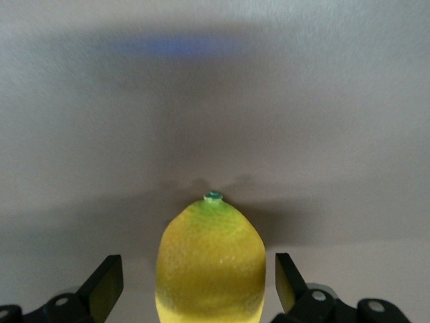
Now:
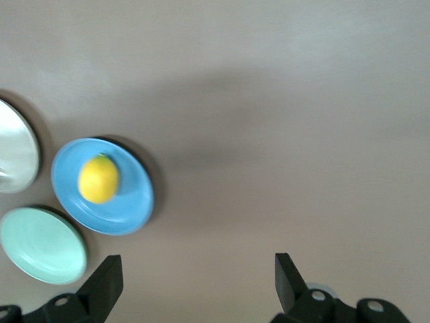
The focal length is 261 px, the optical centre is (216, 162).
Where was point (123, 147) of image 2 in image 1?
out of view
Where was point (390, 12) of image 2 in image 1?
out of view
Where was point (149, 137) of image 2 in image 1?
out of view
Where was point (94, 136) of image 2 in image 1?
out of view
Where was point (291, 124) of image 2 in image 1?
[252, 119]
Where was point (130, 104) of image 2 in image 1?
out of view
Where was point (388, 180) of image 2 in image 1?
out of view
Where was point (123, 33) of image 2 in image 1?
out of view
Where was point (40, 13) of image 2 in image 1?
out of view
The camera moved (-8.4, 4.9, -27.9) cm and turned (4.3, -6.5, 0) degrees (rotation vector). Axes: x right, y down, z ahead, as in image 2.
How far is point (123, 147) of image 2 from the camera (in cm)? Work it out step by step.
In image 1: out of view, so can't triangulate
Depth ≈ 47.7 cm
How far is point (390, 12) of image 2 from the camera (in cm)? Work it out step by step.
In image 1: out of view, so can't triangulate
Depth ≈ 33.9 cm
